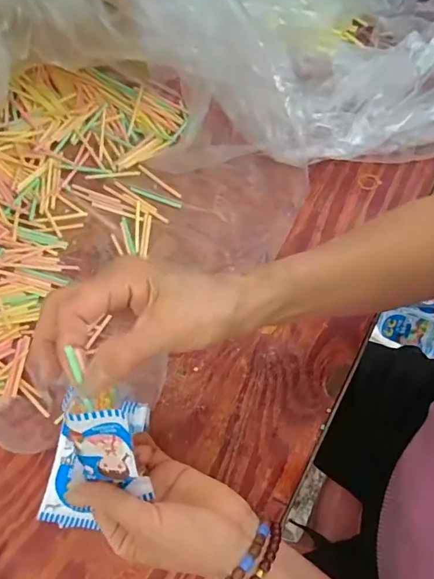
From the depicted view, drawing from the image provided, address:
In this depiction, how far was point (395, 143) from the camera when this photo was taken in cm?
52.8

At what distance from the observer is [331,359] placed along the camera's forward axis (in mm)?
441

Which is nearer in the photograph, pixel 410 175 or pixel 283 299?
pixel 283 299

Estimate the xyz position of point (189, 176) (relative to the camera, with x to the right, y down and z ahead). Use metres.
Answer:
(-0.029, -0.116, 0.529)

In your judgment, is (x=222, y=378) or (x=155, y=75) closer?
(x=222, y=378)

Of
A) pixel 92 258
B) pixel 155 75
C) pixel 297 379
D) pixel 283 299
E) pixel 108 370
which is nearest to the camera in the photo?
pixel 108 370

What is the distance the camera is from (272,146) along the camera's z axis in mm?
496

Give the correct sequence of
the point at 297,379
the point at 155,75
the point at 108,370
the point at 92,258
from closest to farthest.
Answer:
the point at 108,370
the point at 297,379
the point at 92,258
the point at 155,75

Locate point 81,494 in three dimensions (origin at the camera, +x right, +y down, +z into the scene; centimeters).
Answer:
(-8.9, 13.7, 29.0)

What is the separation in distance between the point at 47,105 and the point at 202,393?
1.264ft

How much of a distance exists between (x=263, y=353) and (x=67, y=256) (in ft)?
0.759

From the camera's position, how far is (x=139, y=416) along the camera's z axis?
39.9cm

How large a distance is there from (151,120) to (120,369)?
395 millimetres

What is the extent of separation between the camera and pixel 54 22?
463mm

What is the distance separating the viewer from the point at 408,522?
0.330m

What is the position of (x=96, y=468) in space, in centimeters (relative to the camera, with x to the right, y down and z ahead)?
(-7.8, 11.7, 28.6)

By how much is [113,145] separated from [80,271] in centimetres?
16.1

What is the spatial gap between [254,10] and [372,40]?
6.72 inches

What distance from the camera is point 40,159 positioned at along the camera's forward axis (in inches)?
21.85

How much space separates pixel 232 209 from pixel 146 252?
102mm

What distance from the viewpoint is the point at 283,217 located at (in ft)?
1.656

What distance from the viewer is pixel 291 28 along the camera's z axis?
1.779ft

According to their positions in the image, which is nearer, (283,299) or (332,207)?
(283,299)
